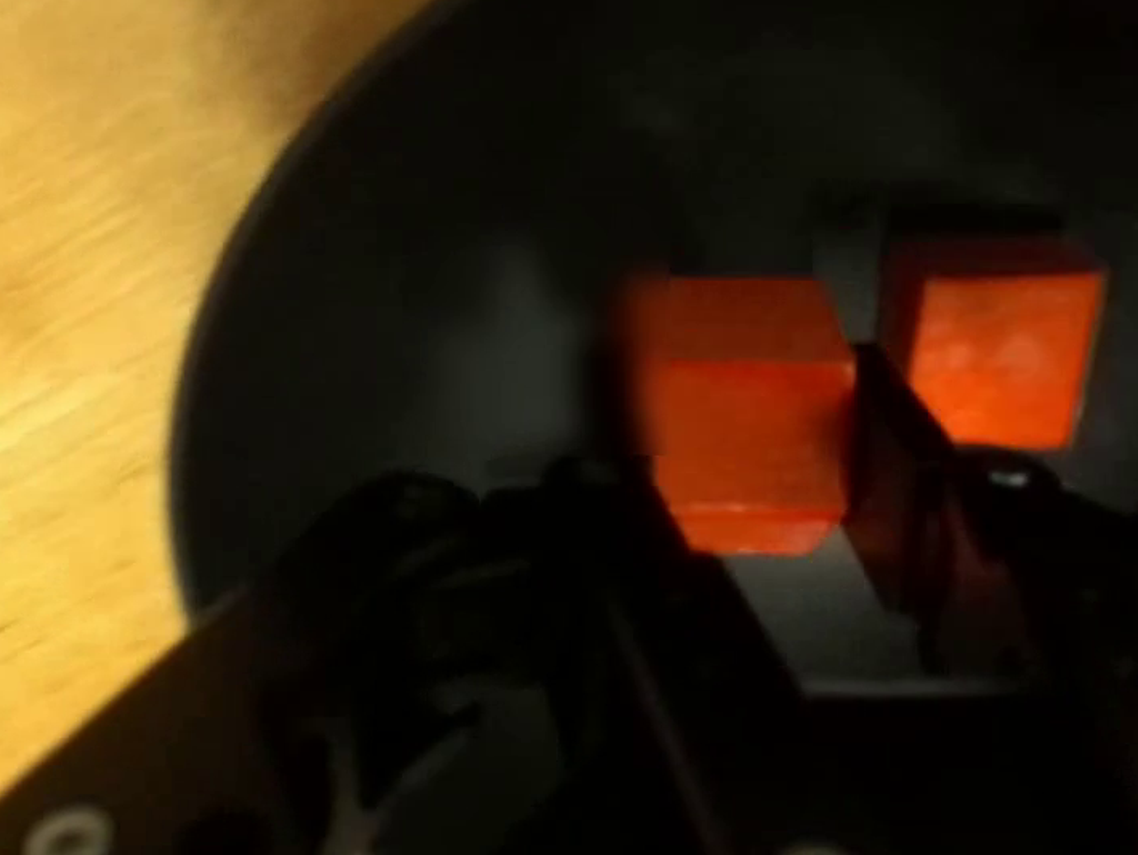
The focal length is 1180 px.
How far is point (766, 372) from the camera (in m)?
0.153
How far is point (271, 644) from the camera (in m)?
0.098
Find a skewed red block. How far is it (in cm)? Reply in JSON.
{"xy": [741, 353], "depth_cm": 15.5}
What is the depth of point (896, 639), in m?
0.217
